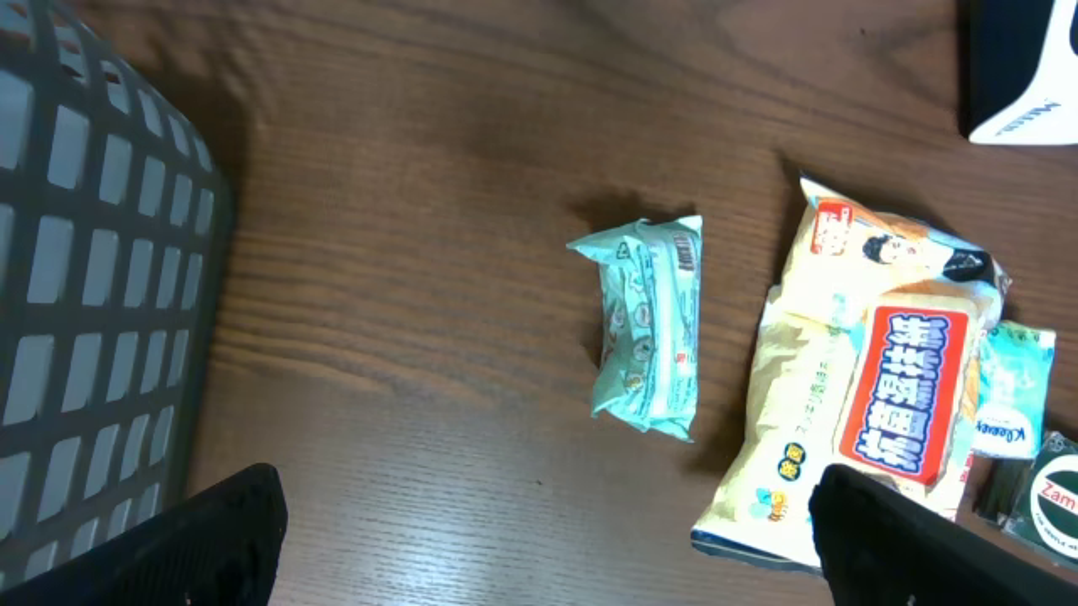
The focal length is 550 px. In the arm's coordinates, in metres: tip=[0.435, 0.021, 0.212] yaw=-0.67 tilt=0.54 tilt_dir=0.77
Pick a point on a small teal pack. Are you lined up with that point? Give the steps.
Small teal pack: at (645, 253)
Spot straight below the gripper: (511, 394)
Error right in the image ≈ 0.067 m
Error up in the image ≈ 0.076 m
Image right, in the arm's axes = (cos(yaw), sin(yaw)) = (cos(-0.67), sin(-0.67)) = (0.784, -0.621)
Image up, in the arm's axes = (-sin(yaw), cos(yaw)) = (0.621, 0.784)
Move = error right × image right + error up × image up = 0.067 × (0.784, -0.621) + 0.076 × (0.621, 0.784) = (0.100, 0.018) m
Goal = tip + move = (0.435, 0.021) + (0.100, 0.018) = (0.535, 0.039) m
Length of the move = √(0.100² + 0.018²) = 0.102 m
Lined up (within 0.02 m)? 0.102 ≥ 0.02, so no
